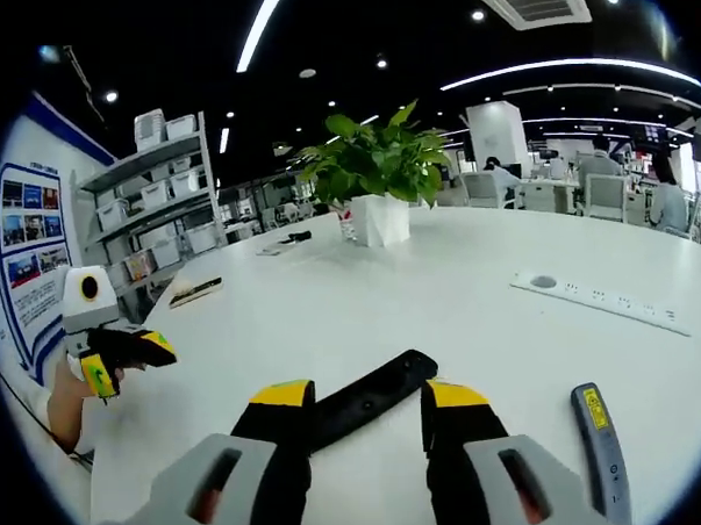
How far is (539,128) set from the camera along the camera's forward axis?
159.92 inches

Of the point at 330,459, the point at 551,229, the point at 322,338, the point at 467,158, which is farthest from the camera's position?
the point at 467,158

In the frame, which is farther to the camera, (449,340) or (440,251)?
(440,251)

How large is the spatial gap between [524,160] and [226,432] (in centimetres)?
599.3

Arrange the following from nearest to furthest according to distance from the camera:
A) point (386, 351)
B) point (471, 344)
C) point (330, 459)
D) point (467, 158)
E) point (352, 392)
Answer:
point (330, 459) < point (352, 392) < point (471, 344) < point (386, 351) < point (467, 158)

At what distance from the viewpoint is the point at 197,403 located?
0.188 m

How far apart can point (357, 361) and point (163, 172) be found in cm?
394.8

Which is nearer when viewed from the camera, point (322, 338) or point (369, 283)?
point (322, 338)

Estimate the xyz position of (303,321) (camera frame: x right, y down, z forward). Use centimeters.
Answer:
(-6.4, 8.0, 32.8)

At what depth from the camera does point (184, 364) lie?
10.27 inches

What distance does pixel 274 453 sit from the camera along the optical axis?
5.1 cm

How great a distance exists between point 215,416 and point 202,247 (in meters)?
2.246

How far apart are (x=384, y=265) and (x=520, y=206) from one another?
9.779ft

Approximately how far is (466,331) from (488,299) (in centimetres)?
7.7

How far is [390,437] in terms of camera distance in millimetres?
136

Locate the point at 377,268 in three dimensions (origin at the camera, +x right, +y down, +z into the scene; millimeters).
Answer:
(51, 12, 465)

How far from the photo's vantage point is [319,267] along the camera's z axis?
558mm

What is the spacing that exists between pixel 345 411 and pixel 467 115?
619.2 centimetres

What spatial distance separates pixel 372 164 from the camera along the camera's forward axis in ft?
1.638

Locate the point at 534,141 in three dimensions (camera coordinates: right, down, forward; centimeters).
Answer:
(453.0, -315.5, 430.3)

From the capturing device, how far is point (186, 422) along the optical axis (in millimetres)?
161

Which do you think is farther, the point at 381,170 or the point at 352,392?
the point at 381,170

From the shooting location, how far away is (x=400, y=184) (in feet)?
1.642
